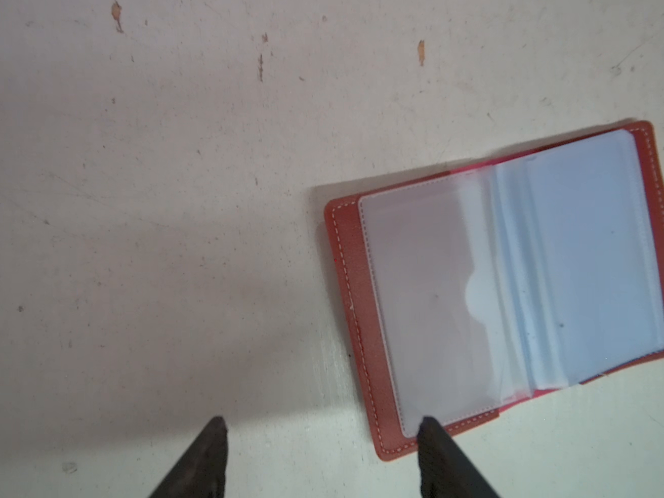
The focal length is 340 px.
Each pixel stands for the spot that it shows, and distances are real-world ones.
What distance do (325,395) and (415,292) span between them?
56mm

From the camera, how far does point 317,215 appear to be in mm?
140

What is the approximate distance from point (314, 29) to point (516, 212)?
11.1 cm

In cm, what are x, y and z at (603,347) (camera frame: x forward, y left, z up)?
(15.4, -12.0, -4.1)

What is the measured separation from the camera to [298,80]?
0.137 m

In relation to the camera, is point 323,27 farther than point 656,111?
No

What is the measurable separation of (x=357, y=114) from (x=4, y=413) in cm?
17.6

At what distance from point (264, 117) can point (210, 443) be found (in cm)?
10.8

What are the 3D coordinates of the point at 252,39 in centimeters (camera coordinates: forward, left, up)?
(13.4, 3.2, 7.8)

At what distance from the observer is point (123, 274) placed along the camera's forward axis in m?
0.130

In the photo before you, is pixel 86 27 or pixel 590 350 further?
pixel 590 350

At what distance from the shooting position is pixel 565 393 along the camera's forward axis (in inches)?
6.35

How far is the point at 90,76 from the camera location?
4.95 inches

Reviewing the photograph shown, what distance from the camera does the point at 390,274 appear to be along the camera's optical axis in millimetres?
142

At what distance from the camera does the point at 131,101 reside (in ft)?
0.420

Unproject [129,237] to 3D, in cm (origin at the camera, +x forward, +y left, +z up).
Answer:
(13.0, 7.9, 0.4)

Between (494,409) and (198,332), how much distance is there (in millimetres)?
130

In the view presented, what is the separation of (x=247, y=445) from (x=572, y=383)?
14.4 centimetres

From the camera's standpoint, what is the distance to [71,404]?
130mm

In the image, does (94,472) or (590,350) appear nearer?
(94,472)

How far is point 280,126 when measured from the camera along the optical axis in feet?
0.448
